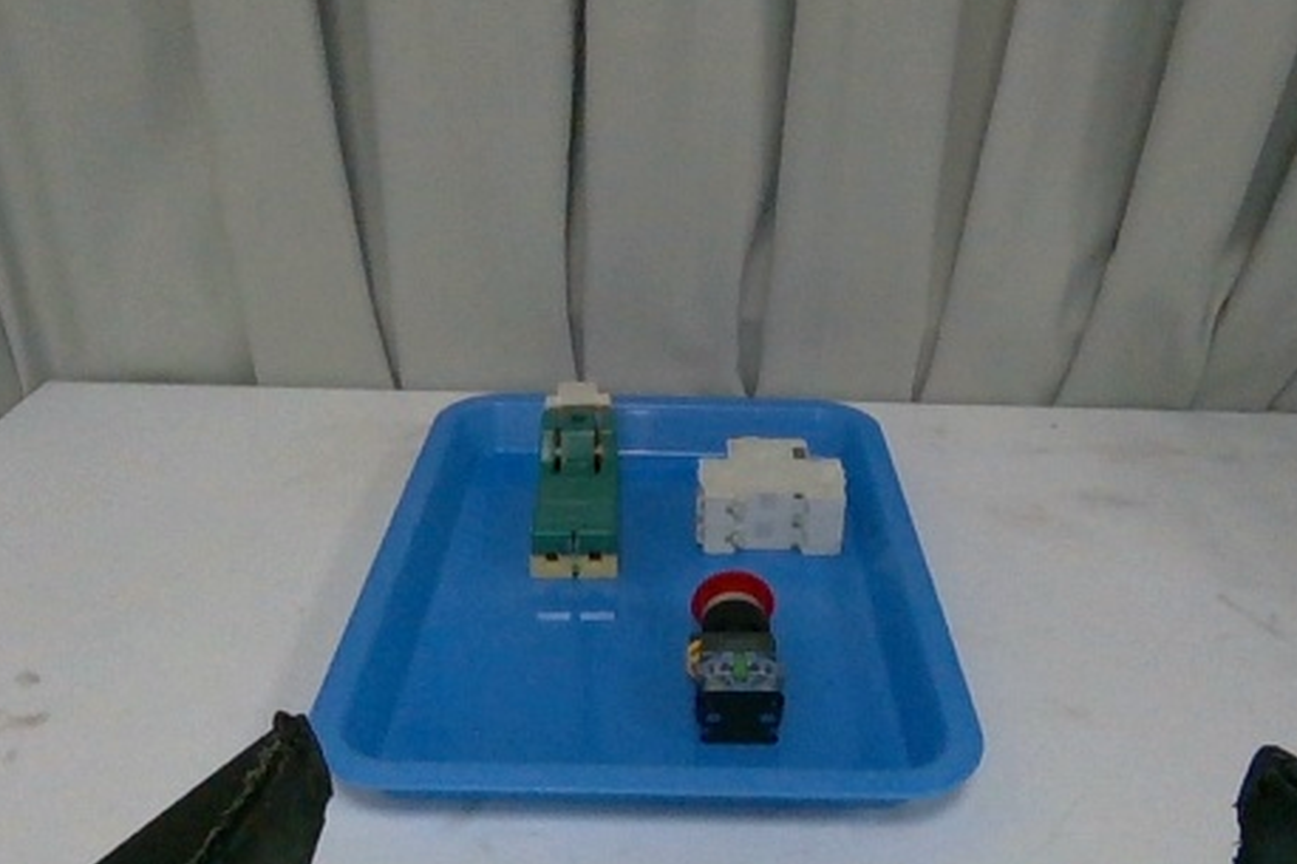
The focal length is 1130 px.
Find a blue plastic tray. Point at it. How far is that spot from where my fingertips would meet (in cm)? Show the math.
Where the fingertips would meet: at (760, 736), depth: about 10.2 cm
Blue plastic tray: at (482, 681), depth: about 51.3 cm
Ahead = object depth - fingertip depth = 51.3 - 10.2 = 41.1 cm
Right of the fingertips: about -9.0 cm
Down from the fingertips: about 6.1 cm
Straight-line distance = sqrt(ahead^2 + right^2 + down^2) = sqrt(41.1^2 + (-9.0)^2 + 6.1^2) = 42.5 cm
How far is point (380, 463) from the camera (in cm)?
68.0
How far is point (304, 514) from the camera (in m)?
0.631
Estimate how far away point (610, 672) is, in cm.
51.7
